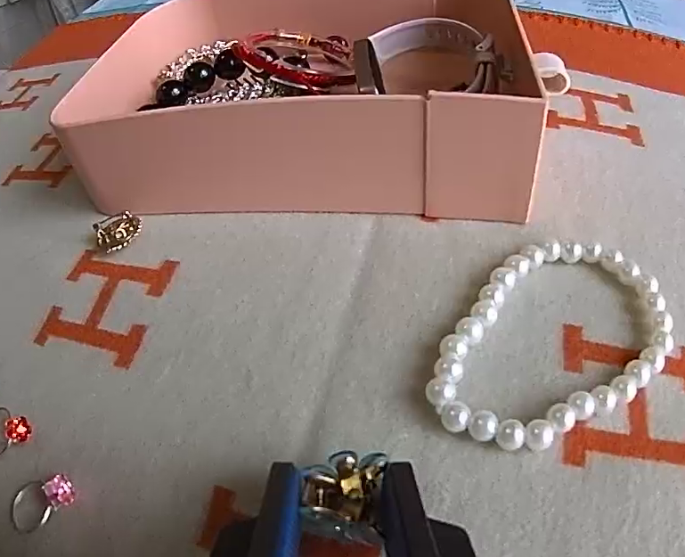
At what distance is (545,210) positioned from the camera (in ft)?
0.597

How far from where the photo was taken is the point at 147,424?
0.143 m

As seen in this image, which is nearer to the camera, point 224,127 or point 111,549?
point 111,549

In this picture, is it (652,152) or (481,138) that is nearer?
(481,138)

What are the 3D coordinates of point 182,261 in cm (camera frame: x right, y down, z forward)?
(-5.5, -0.6, 18.3)

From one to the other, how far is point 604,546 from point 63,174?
0.259 metres

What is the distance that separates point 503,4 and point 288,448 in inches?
7.61

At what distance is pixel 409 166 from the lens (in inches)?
6.69

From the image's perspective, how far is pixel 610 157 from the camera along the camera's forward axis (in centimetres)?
20.0

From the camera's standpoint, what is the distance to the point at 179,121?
0.547 feet

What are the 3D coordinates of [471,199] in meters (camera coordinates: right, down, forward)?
(0.042, -0.027, 0.175)

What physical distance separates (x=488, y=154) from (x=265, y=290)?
0.081 metres

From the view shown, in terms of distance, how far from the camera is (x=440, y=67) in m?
0.249

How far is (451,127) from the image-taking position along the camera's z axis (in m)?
0.155

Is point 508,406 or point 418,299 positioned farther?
point 418,299

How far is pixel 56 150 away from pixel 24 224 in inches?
2.24

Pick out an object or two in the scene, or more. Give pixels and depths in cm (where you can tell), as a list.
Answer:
- gold-and-blue clip [343, 487]: 11.2 cm
- pearl bracelet [552, 339]
- red-stone ring [11, 430]
- gold pendant [118, 233]: 19.1 cm
- pink-stone ring [44, 496]

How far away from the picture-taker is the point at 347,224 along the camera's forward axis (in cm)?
18.6
